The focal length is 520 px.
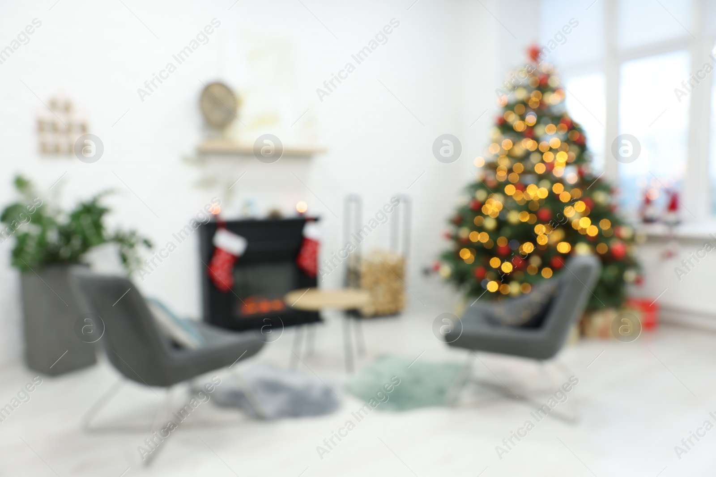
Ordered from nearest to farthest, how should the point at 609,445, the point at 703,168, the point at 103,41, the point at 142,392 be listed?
1. the point at 609,445
2. the point at 142,392
3. the point at 103,41
4. the point at 703,168

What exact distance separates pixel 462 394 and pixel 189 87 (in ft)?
10.3

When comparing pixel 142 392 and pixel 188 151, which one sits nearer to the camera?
pixel 142 392

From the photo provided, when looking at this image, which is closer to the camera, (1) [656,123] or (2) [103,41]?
(2) [103,41]

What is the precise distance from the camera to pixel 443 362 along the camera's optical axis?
3.64 metres

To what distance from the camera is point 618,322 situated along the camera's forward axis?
168 inches

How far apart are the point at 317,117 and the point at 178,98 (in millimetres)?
1264

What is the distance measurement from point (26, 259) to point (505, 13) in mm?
4817

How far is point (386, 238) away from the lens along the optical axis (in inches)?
211

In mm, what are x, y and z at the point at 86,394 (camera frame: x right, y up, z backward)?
(-1631, -941, -3119)

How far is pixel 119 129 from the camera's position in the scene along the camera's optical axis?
3914mm

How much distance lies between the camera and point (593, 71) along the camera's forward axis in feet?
17.2

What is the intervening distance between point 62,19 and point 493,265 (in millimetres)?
3722

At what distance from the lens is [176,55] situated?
4121 millimetres

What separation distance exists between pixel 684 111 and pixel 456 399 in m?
3.47

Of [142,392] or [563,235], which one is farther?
[563,235]

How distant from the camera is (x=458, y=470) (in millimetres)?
2244

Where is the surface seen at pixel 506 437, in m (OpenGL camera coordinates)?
(0.73, -0.98, -2.55)

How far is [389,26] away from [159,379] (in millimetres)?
4155

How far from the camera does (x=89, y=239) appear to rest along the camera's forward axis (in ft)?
11.0

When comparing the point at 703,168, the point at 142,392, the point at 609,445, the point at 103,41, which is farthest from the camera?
the point at 703,168

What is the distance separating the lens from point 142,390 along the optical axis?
3.22 m

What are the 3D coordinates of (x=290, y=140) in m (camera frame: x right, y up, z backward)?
(-0.61, 0.87, -4.63)
